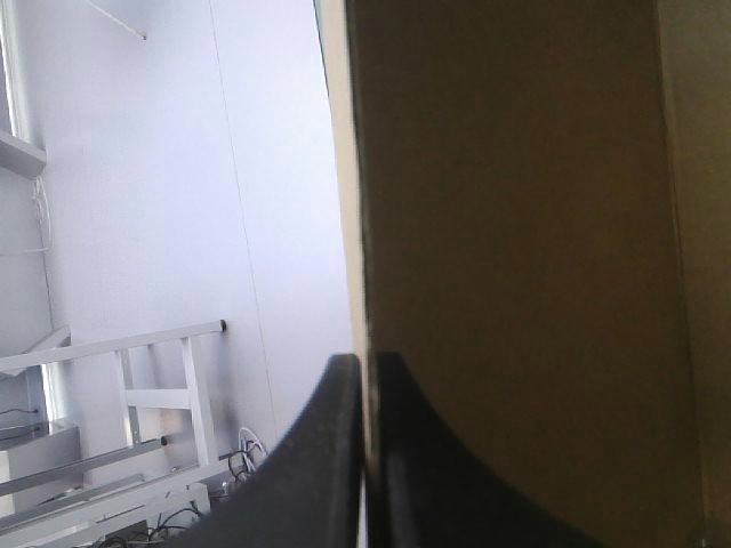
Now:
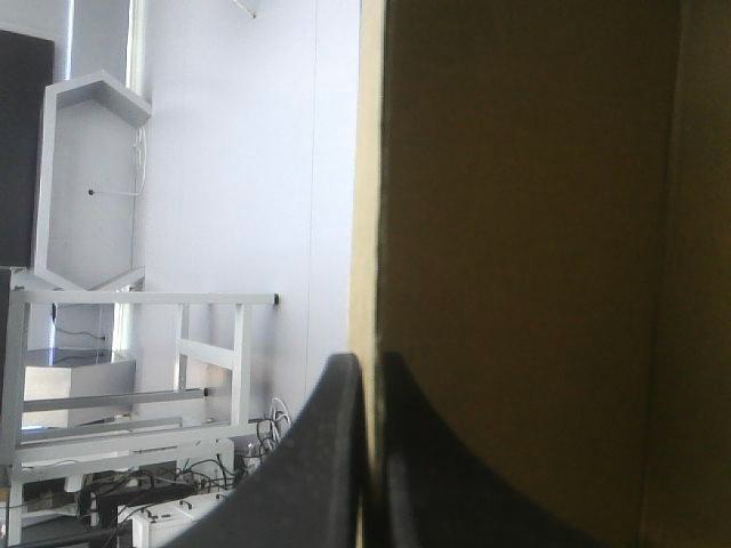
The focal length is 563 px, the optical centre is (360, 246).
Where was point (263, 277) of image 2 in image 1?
[205, 307]
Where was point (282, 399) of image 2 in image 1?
[250, 427]
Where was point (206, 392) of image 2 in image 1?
[163, 440]
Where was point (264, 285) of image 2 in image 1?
[208, 315]
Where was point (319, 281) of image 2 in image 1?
[267, 297]
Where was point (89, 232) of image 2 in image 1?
out of view
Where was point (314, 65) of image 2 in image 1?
[220, 78]
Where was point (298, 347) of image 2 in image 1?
[257, 370]
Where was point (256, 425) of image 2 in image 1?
[227, 460]
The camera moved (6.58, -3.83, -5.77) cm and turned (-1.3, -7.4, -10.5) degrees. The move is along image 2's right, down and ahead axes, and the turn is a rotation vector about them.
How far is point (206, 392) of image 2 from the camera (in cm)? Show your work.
In image 1: (163, 440)
Lens distortion: small
With the camera's turn undone = (163, 440) rotated by (1.3, 7.4, 10.5) degrees = (213, 388)
Disparity in x = 213 - 206 = 7 px, too small to triangulate
Depth by eye ≈ 318.0 cm
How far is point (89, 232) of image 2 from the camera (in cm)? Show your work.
In image 1: out of view, so can't triangulate
Depth by eye ≈ 472.2 cm
